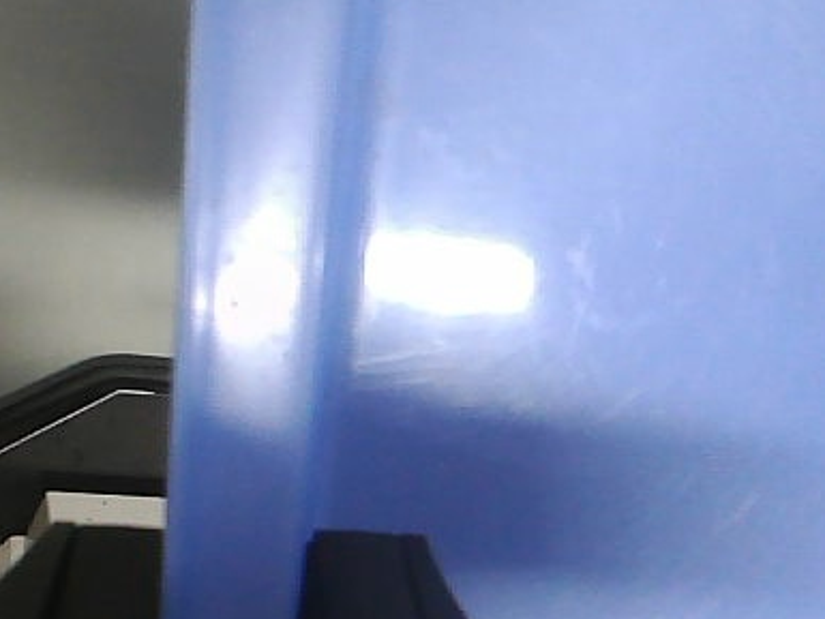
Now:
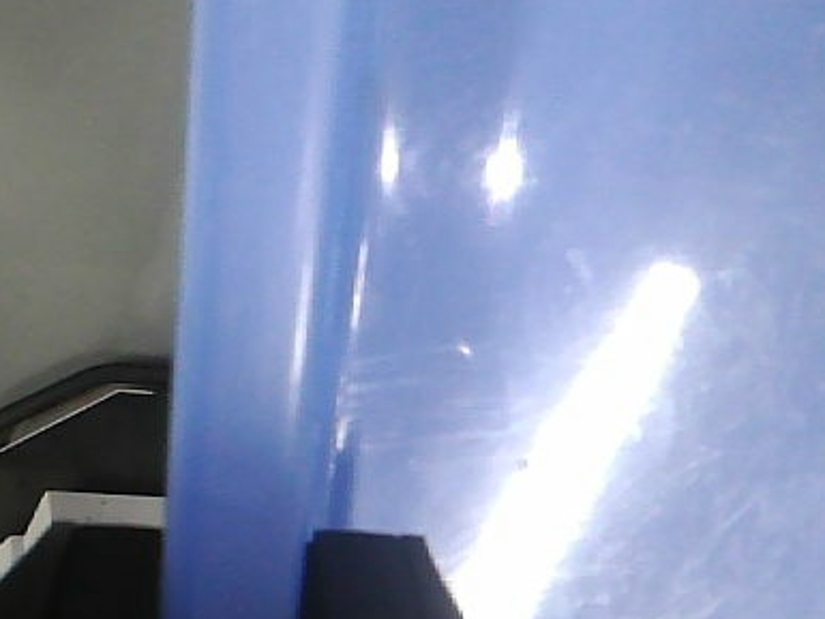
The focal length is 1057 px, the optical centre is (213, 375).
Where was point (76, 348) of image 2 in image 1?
[76, 344]
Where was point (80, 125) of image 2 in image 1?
[77, 120]
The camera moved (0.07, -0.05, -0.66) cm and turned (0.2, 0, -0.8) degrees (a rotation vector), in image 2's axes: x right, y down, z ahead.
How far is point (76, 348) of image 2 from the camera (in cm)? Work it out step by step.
In image 1: (76, 344)
Lens distortion: small
Without the rotation = (76, 344) rotated by (-0.2, 0, 0.8) degrees = (76, 346)
Shift in y = 346 - 348 = -2 px, too small to triangulate
Depth by eye ~ 103.9 cm
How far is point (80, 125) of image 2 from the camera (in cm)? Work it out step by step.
In image 1: (77, 120)
Lens distortion: small
Without the rotation = (77, 120) rotated by (-0.2, 0, 0.8) degrees = (81, 122)
Shift in y = 122 - 125 = -3 px, too small to triangulate
Depth by eye ~ 100.8 cm
